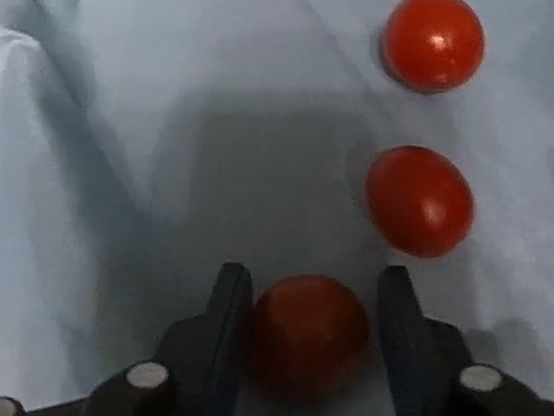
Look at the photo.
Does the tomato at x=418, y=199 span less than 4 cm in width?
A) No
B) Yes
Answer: B
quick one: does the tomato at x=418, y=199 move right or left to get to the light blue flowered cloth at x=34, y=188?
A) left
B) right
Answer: A
